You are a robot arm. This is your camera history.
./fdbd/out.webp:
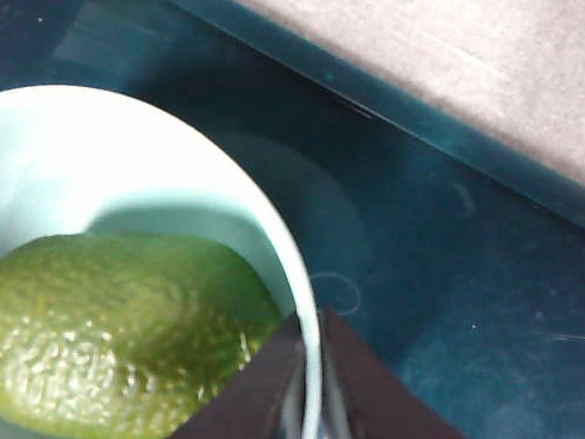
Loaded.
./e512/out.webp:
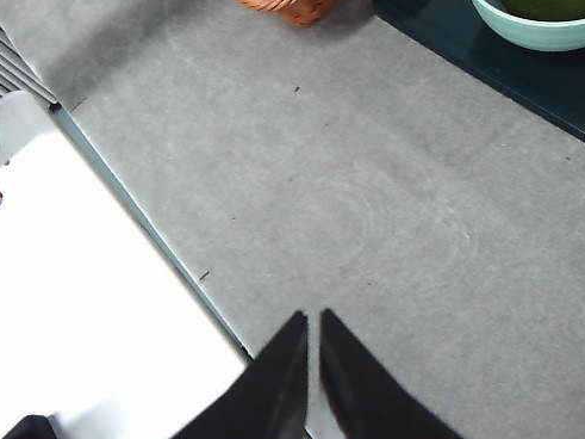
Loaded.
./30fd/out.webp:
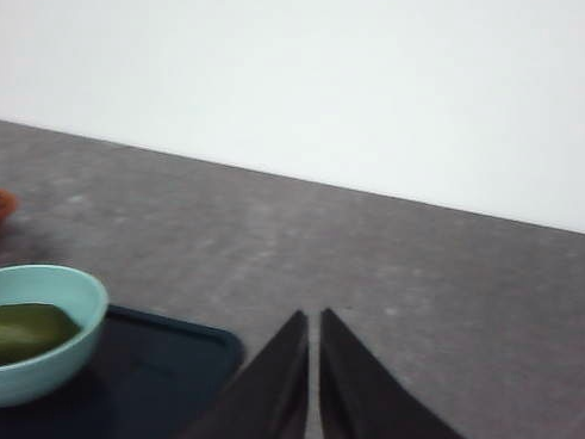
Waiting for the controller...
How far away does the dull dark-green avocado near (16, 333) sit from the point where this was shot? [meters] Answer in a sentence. The z-distance from the camera to the dull dark-green avocado near (16, 333) is 0.370 m.
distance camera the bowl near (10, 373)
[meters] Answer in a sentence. The range from the camera to the bowl near (10, 373) is 0.336 m.
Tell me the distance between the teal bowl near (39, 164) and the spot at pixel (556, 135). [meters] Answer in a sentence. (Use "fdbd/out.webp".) The vector from the teal bowl near (39, 164) to the spot at pixel (556, 135) has a length of 0.142 m.
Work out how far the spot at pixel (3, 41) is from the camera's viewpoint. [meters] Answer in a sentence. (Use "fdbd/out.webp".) The distance from the camera to the spot at pixel (3, 41) comes out to 0.184 m.
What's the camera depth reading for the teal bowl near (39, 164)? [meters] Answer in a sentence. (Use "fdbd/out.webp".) The distance from the camera to the teal bowl near (39, 164) is 0.146 m.
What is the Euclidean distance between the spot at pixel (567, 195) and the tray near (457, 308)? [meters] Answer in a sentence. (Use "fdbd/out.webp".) A straight line from the spot at pixel (567, 195) to the tray near (457, 308) would be 0.043 m long.
